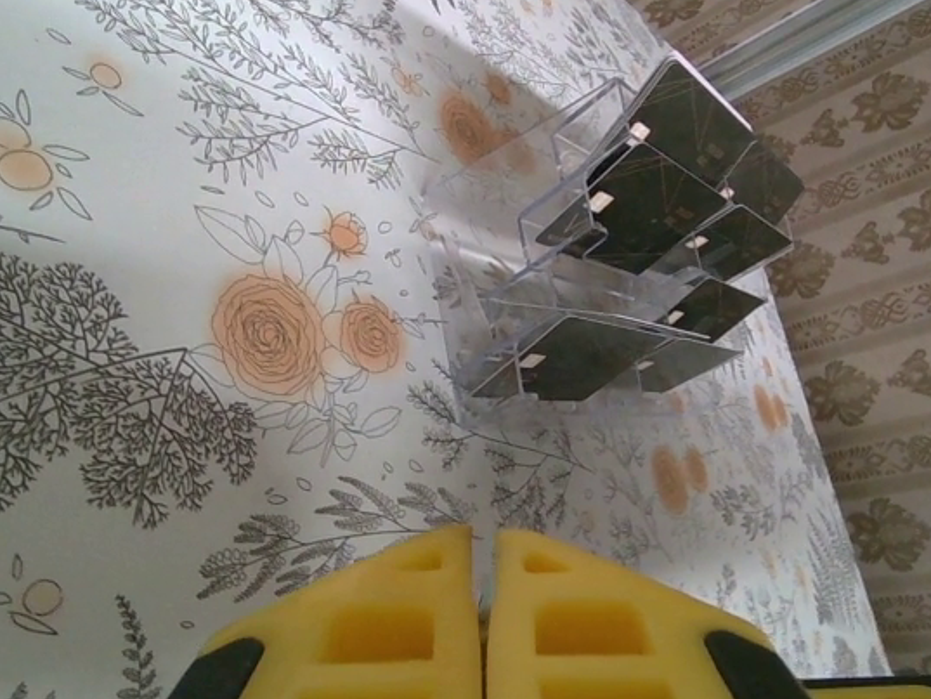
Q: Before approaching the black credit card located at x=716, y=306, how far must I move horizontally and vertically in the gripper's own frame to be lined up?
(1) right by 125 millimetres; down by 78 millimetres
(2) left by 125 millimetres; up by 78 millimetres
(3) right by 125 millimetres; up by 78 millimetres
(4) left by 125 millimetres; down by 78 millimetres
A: (1) right by 125 millimetres; down by 78 millimetres
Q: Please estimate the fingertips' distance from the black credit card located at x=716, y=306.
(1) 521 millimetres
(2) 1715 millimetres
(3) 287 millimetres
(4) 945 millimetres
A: (3) 287 millimetres
